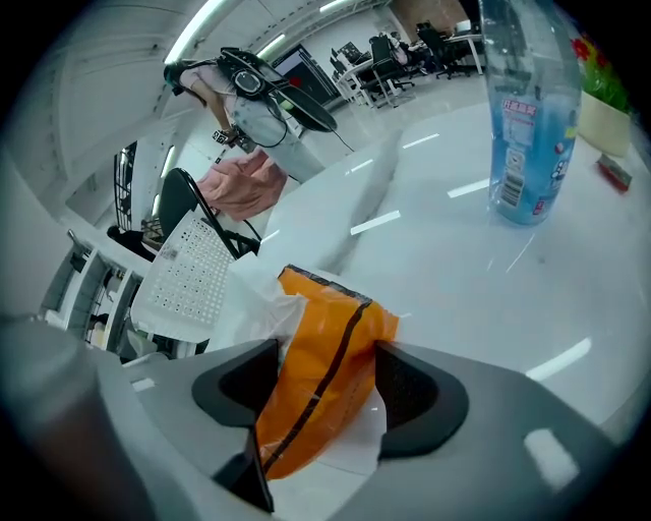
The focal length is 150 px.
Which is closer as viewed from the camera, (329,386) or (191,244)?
(329,386)

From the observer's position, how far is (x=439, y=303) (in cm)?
10.4

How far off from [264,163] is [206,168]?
13.662 ft

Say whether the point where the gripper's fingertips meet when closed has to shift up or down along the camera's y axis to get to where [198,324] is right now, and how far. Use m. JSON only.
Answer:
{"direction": "down", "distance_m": 0.084}

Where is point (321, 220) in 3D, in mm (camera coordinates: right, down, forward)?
(-7, -75, 247)

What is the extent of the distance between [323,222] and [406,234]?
0.434 ft

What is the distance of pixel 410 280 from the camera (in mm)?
127

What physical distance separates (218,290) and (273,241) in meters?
0.223

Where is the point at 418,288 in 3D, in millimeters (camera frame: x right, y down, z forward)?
(79, 19, 120)

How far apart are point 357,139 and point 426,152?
174.3 centimetres

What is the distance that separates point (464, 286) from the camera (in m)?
0.097

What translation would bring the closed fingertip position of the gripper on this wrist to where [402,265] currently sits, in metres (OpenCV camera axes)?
(0.079, -0.054, 0.031)

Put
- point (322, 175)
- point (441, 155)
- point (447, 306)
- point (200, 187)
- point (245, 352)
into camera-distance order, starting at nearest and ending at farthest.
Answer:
point (245, 352) → point (447, 306) → point (441, 155) → point (322, 175) → point (200, 187)

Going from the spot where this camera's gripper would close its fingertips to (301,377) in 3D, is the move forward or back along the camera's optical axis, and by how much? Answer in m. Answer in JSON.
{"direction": "back", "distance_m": 0.035}

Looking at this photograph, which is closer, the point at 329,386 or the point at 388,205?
the point at 329,386

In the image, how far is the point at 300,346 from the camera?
0.253ft

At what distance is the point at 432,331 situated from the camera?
0.324 ft

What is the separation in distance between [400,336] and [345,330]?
6.5 centimetres

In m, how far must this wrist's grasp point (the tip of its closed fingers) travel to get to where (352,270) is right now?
0.087

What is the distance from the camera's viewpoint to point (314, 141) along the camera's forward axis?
2.411m

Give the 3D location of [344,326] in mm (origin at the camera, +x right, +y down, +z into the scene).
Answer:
(10, 31, 77)

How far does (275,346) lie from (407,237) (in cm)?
15.1

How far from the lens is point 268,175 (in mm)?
988

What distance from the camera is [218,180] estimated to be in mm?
1166

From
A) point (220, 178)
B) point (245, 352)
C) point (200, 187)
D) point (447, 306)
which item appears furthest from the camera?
point (220, 178)

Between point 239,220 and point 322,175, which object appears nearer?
point 322,175

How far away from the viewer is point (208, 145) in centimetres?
282.8
